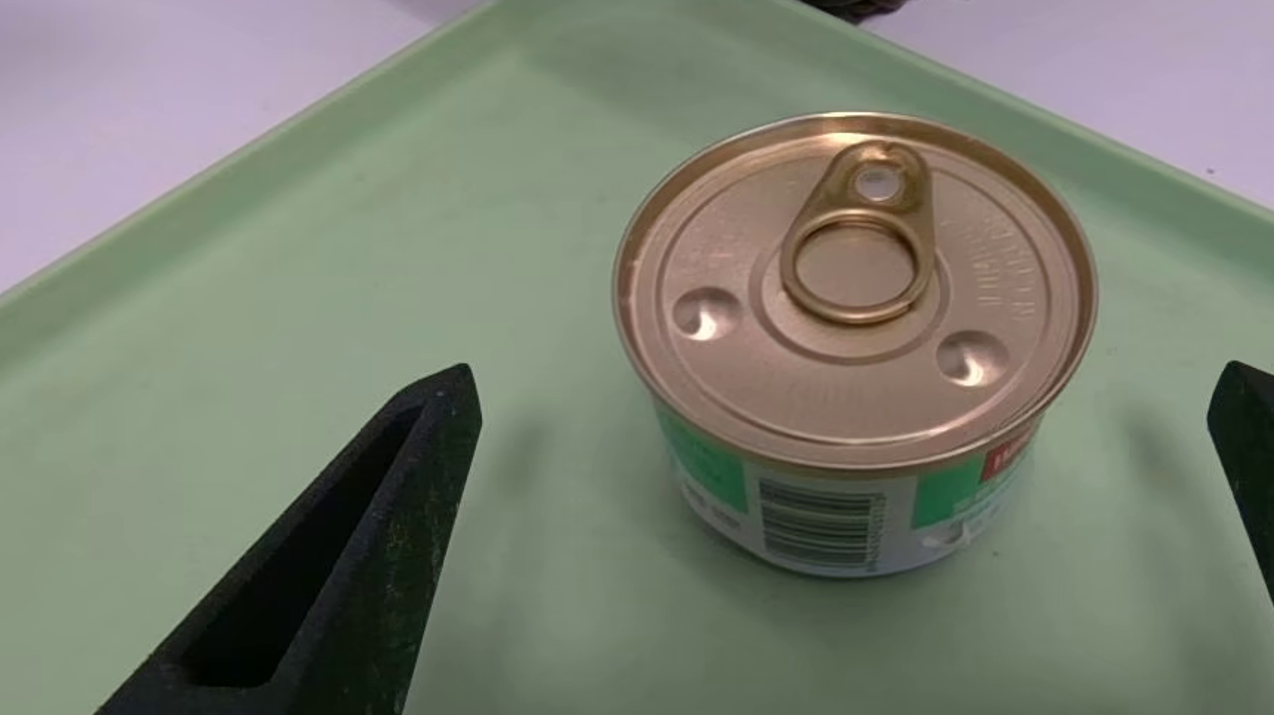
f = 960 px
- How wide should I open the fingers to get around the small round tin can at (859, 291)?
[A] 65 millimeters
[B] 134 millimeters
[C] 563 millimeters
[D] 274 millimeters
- [A] 65 millimeters
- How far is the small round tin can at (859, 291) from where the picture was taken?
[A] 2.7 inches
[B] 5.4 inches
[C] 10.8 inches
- [B] 5.4 inches
